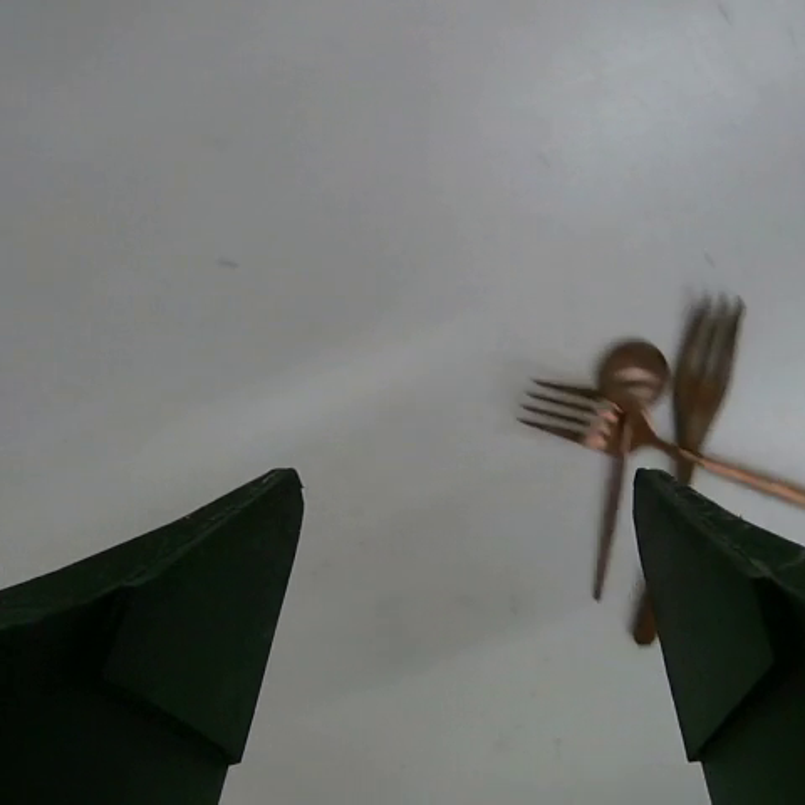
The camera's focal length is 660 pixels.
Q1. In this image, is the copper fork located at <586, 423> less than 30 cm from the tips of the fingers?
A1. yep

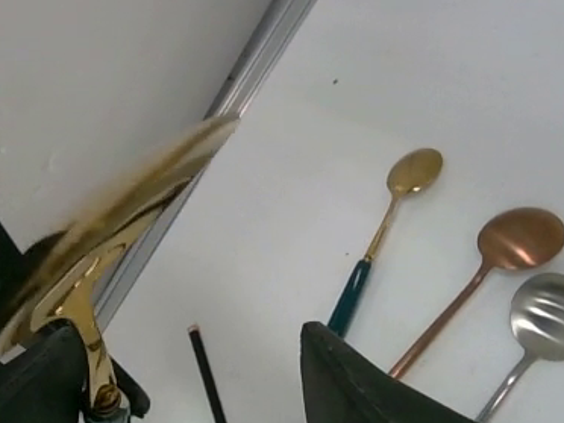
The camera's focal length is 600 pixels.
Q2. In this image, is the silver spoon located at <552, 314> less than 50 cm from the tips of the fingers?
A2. yep

